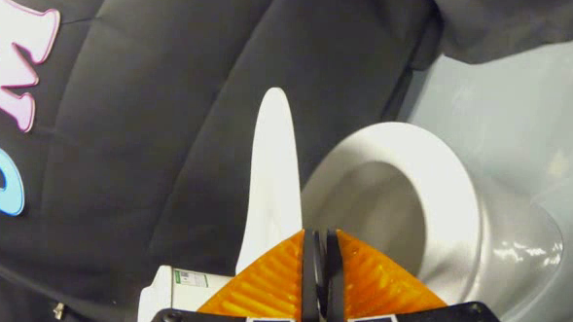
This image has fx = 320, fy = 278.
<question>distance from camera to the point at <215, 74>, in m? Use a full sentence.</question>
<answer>The point at <215, 74> is at a depth of 0.667 m.</answer>
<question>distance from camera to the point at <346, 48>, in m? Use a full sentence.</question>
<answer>The point at <346, 48> is at a depth of 0.704 m.</answer>
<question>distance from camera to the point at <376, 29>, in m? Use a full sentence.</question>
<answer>The point at <376, 29> is at a depth of 0.702 m.</answer>
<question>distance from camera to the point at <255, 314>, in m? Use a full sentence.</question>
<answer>The point at <255, 314> is at a depth of 0.085 m.</answer>
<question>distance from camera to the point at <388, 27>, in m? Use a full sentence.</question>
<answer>The point at <388, 27> is at a depth of 0.708 m.</answer>
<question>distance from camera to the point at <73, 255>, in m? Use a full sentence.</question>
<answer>The point at <73, 255> is at a depth of 0.888 m.</answer>
